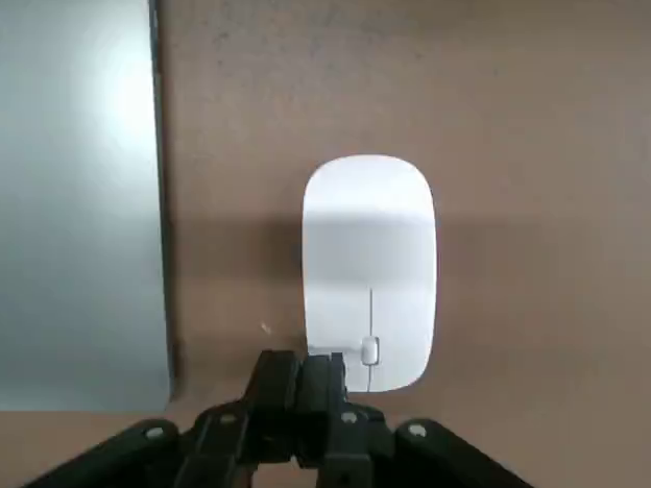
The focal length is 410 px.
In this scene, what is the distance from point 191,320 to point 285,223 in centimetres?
6.6

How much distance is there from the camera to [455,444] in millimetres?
93

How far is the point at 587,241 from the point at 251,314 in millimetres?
167

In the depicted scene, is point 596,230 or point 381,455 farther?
point 596,230

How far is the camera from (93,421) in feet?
0.662

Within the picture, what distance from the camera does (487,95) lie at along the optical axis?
18.2cm

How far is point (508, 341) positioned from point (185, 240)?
0.166 metres

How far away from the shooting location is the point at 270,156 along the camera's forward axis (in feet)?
0.603

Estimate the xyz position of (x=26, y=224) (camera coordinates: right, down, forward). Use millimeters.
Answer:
(-132, -9, 178)

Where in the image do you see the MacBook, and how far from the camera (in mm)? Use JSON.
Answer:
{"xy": [74, 191], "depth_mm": 176}

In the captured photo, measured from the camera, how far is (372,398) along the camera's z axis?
0.666 ft

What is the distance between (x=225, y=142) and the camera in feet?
0.599

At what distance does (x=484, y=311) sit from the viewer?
0.198 meters

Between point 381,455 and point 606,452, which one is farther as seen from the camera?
point 606,452

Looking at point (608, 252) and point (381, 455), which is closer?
point (381, 455)

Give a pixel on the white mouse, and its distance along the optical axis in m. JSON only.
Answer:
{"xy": [367, 270], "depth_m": 0.181}

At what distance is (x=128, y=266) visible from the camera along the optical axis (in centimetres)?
18.2

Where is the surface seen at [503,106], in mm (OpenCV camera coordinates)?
(81, -63, 183)

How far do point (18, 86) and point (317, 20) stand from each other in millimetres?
129
